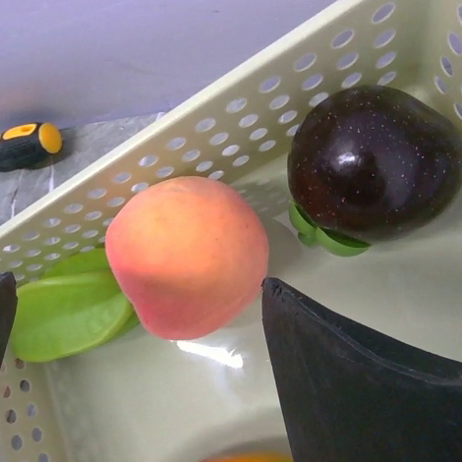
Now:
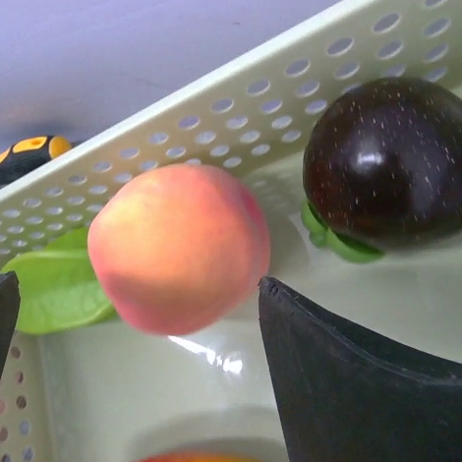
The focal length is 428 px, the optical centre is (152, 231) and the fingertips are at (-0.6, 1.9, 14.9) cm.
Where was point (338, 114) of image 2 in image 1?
[318, 123]
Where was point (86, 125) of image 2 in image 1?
[75, 112]
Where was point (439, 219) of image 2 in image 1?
[416, 209]
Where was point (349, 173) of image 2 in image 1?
[333, 176]
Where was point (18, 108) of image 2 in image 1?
[7, 96]
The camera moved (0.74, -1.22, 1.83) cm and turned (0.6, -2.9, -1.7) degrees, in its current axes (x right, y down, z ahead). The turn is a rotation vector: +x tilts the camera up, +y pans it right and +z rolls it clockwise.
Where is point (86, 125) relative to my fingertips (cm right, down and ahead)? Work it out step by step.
Match in image 1: (75, 112)
Lens distortion: small
Corrected for the turn = (75, 112) rotated by (-0.6, 2.9, 1.7) degrees = (101, 116)
Disparity in x = 101 − 86 = 15 px
Pixels from centre = 101 − 152 = -51 px
Depth = (focal length × move right − pixels from centre × move ahead) ÷ disparity = (428 × 0.74 − (-51) × 1.83) ÷ 15 = (316.72 − (-93.33)) ÷ 15 = 410.05 ÷ 15 = 27.3 cm
Right of the camera = (x − centre x) × depth ÷ focal length = (86 − 152) × 27.3 ÷ 428 = -4.2 cm
Down from the camera = (y − centre y) × depth ÷ focal length = (125 − 231) × 27.3 ÷ 428 = -6.8 cm
Offset = (right, down, depth) − fingertips = (-4.2, -6.8, 27.3) − (-0.6, 1.9, 14.9) = (-3.6, -8.7, 12.4) cm
Between the fingers? no
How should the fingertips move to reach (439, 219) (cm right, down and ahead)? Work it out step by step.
Match in image 1: (416, 209)
Lens distortion: small
Corrected for the turn = (416, 209) rotated by (-0.6, 2.9, 1.7) degrees = (447, 221)
Disparity in x = 447 − 439 = 8 px, too small to triangulate
Depth ≈ 13.9 cm
Right of the camera ≈ 9.5 cm
Down from the camera ≈ -0.4 cm
Offset = (right, down, depth) − fingertips = (9.5, -0.4, 13.9) − (-0.6, 1.9, 14.9) = (10.1, -2.3, -1.0) cm
Between the fingers? no
